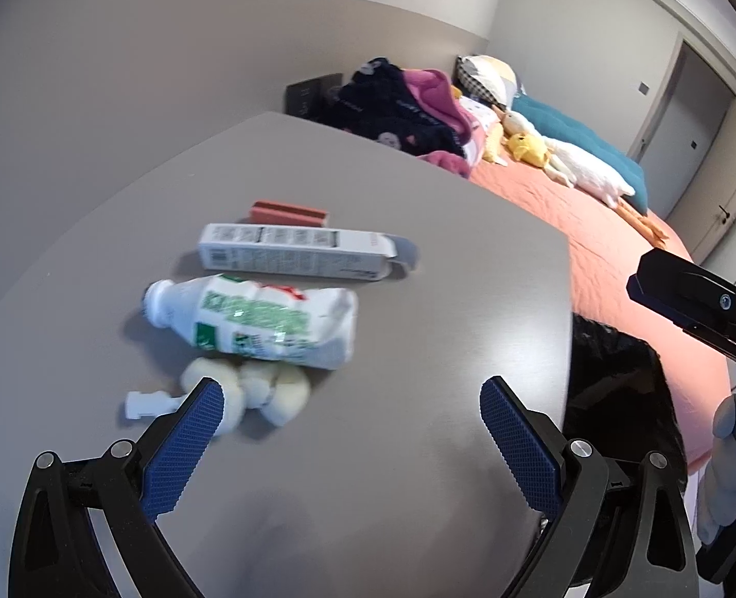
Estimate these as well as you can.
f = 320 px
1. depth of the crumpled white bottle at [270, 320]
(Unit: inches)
6.4
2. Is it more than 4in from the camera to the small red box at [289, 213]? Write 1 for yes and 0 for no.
1
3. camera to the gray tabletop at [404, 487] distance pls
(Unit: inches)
6.2
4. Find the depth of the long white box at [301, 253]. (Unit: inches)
8.7
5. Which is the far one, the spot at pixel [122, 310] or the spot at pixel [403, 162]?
spot at pixel [403, 162]
